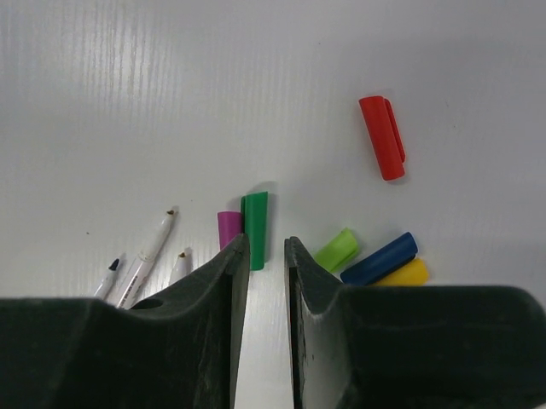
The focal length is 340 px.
### Estimate the actual length of the red cap near (376, 108).
0.040 m

### Depth-wise, which is further back, the pen near (139, 270) or the red cap near (376, 108)?
The pen

### open gripper how much for the red cap near (376, 108)?
0.014 m

### If I'm looking through this camera, how far away is the green cap near (342, 249)?
0.169 m

